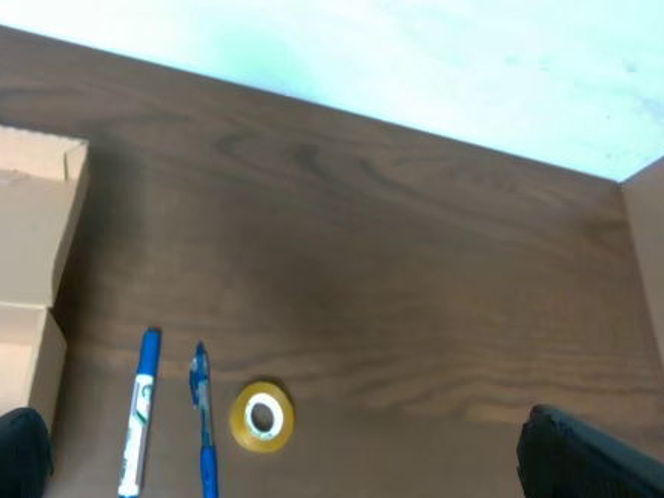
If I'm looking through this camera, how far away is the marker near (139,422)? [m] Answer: The depth is 0.397 meters.
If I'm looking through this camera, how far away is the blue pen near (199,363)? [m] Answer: The depth is 0.437 meters.
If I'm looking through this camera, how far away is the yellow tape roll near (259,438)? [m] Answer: The depth is 0.412 meters.
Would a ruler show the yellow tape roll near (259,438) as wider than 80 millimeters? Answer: no
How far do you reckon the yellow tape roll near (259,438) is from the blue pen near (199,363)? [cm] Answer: Roughly 8.4 centimeters in a straight line.
